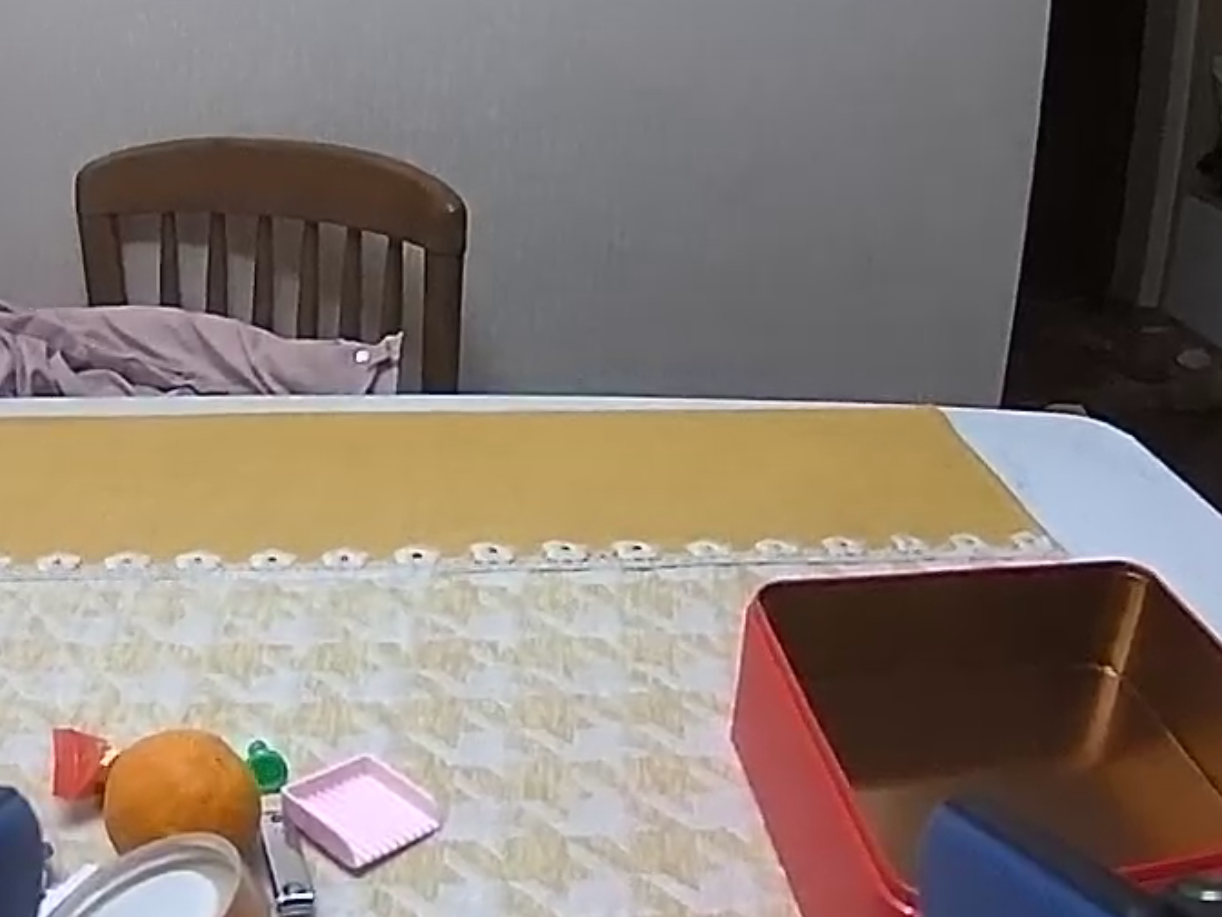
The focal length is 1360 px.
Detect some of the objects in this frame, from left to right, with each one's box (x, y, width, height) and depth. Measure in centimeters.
1. wooden chair: [76, 138, 391, 255], 131.3 cm
2. orange fruit: [102, 728, 160, 125], 42.4 cm
3. pink square tray: [282, 755, 158, 117], 47.8 cm

